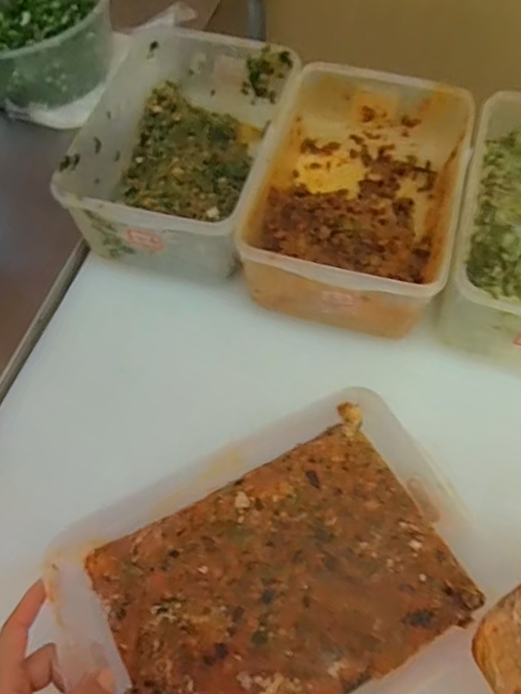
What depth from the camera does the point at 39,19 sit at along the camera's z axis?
0.709 metres

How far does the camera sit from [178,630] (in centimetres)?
37.9

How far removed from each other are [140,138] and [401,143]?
0.312m

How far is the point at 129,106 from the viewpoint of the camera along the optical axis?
620mm

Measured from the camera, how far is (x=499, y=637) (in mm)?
299

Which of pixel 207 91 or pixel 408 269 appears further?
pixel 207 91

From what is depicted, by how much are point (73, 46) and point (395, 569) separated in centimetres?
68.5

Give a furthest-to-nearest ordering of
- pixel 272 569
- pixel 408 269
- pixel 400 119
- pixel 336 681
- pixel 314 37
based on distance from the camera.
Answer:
pixel 314 37, pixel 400 119, pixel 408 269, pixel 272 569, pixel 336 681

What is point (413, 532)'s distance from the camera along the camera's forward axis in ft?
1.285

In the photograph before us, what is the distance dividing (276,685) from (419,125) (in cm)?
56.5

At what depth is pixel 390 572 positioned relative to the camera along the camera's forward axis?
0.381 m

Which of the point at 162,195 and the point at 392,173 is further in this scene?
the point at 392,173

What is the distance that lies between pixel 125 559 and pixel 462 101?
554 millimetres

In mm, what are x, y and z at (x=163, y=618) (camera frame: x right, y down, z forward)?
(-68, 192, 383)

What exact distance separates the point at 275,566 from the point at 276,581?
0.010 meters

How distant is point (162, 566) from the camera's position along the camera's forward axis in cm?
39.8

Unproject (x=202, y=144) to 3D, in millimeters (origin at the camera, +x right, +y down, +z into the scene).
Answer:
(-70, -244, 656)

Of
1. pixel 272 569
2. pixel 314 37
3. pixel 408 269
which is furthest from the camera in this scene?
pixel 314 37

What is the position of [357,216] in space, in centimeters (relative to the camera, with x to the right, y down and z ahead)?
(9.9, -13.4, 55.5)

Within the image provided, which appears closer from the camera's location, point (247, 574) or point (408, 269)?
point (247, 574)

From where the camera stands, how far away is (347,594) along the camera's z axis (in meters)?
0.378

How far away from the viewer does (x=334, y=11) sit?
1.025m

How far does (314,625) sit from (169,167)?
1.578 ft
